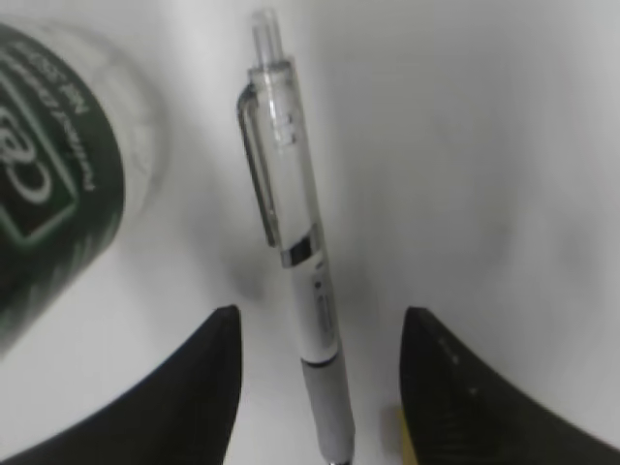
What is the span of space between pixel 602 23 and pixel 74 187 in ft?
0.40

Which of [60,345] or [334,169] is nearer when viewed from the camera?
[334,169]

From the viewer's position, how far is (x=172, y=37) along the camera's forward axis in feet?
0.39

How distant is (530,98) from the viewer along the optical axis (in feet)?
0.40

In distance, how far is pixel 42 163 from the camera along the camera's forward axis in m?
0.08

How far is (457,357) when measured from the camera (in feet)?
0.30

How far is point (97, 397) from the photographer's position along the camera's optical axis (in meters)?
0.16

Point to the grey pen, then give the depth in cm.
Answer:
(294, 262), 13.2 cm

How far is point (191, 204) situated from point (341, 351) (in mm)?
65

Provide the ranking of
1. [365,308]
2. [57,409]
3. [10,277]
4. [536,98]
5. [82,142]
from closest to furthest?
[10,277] → [82,142] → [536,98] → [365,308] → [57,409]

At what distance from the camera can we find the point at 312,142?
0.419 ft

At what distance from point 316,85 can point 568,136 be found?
0.07 meters

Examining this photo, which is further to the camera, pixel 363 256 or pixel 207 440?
pixel 363 256

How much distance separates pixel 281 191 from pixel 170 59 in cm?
4.3

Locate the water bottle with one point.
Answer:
(47, 185)

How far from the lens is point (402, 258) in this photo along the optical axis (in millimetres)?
139

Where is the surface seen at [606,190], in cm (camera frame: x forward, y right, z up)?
(12.9, 7.9, 0.7)

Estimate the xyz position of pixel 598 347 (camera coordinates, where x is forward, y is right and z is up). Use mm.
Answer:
(147, 88, -40)

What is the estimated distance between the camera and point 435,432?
0.09 m
